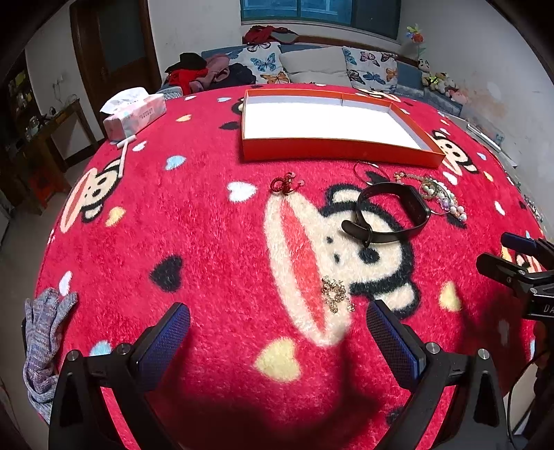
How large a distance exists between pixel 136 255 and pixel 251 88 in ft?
1.490

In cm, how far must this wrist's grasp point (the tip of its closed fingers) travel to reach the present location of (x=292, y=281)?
2.9

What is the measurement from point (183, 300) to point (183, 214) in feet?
0.287

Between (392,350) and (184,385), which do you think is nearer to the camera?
(392,350)

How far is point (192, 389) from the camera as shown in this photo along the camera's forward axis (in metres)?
0.111

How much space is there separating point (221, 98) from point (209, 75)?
1146 mm

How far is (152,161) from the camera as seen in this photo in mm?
251

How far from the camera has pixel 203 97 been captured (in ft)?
1.305

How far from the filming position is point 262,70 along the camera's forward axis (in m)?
1.269

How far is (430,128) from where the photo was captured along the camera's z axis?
33.9cm

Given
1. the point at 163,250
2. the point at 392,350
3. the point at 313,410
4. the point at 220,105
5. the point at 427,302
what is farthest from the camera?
the point at 220,105

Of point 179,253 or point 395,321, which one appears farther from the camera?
point 179,253

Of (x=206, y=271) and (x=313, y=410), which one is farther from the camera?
(x=206, y=271)

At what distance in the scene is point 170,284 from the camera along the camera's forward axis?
15.4 centimetres

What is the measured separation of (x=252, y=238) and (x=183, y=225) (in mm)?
69

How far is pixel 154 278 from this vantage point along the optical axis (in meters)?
0.156

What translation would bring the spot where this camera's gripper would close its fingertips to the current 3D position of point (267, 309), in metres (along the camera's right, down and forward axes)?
(-0.007, 0.014, 0.014)

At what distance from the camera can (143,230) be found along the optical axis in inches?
7.22

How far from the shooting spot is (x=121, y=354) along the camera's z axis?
6.1 cm

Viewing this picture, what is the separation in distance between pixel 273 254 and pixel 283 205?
2.08 inches

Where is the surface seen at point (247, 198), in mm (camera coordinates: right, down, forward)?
(-30, -41, 203)

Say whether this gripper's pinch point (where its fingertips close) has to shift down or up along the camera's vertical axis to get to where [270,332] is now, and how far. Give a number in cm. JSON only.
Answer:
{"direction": "down", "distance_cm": 2.7}

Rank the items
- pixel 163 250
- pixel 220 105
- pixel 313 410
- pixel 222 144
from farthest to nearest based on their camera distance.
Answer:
1. pixel 220 105
2. pixel 222 144
3. pixel 163 250
4. pixel 313 410

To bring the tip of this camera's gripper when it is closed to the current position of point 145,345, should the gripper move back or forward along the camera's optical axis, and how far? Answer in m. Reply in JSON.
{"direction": "back", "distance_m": 0.060}

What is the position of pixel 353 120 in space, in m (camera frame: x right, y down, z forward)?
(0.132, -0.208, 0.309)

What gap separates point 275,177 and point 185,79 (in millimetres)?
1374

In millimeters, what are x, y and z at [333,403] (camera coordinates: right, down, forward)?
(37, 107, 107)
